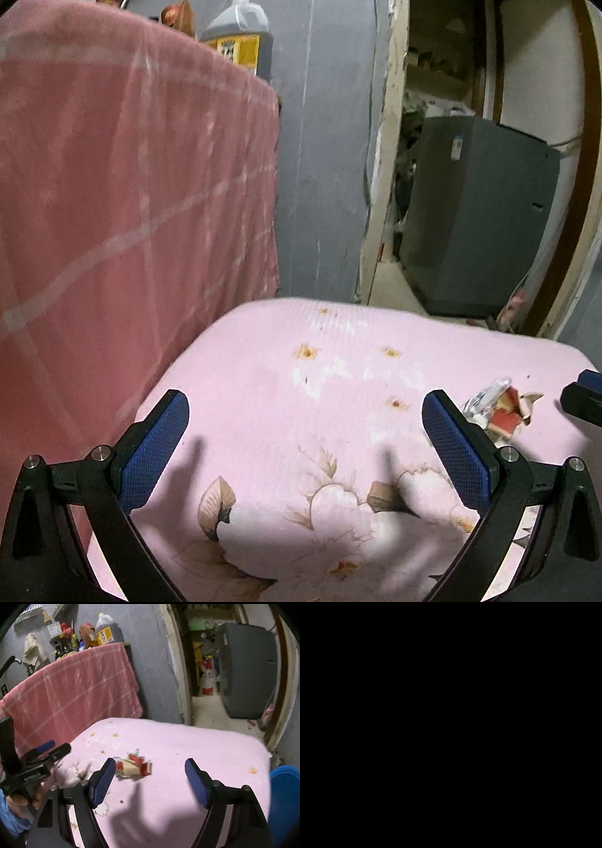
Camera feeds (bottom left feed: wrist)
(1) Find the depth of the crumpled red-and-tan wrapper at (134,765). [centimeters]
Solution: approx. 15 cm
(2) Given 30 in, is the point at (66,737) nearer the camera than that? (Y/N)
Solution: Y
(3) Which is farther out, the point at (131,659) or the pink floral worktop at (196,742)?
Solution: the point at (131,659)
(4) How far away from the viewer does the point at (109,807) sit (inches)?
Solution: approx. 5 in
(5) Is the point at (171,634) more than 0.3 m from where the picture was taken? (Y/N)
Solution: Y
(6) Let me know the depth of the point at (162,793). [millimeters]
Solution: approx. 134 mm
